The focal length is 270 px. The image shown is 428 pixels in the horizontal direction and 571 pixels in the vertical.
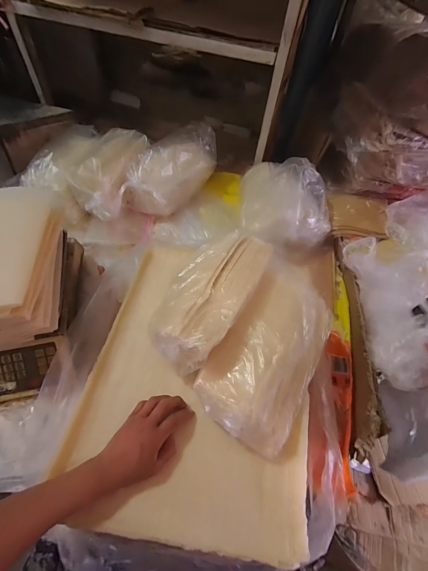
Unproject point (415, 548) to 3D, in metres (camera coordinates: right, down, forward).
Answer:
(0.513, 0.671, 0.682)

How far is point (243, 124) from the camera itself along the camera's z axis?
1.127 meters

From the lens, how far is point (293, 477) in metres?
0.391

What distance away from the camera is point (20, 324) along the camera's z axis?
0.390 metres

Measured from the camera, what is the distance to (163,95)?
1181 millimetres

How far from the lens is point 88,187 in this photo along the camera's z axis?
657 millimetres

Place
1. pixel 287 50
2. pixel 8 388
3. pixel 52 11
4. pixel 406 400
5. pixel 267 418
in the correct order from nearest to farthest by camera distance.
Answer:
pixel 267 418 → pixel 8 388 → pixel 406 400 → pixel 287 50 → pixel 52 11

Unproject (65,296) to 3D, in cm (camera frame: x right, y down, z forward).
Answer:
(-28.2, 2.1, 50.6)

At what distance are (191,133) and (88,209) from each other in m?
0.358

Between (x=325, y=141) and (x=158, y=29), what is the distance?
0.527 m

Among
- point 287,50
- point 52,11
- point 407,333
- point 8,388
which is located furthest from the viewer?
point 52,11

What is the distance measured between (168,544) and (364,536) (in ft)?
2.115

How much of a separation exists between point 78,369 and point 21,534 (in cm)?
22.6

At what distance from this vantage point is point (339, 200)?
797 mm

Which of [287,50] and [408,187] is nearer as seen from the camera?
[287,50]

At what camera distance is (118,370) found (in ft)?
1.541

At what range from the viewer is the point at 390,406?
0.587 metres

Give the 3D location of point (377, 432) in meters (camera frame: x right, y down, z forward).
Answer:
(0.252, 0.226, 0.412)

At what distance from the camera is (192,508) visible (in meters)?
0.367

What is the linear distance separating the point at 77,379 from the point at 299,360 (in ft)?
1.265

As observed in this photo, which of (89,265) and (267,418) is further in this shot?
(89,265)

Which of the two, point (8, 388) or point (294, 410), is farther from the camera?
point (8, 388)

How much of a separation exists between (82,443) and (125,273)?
1.033 feet
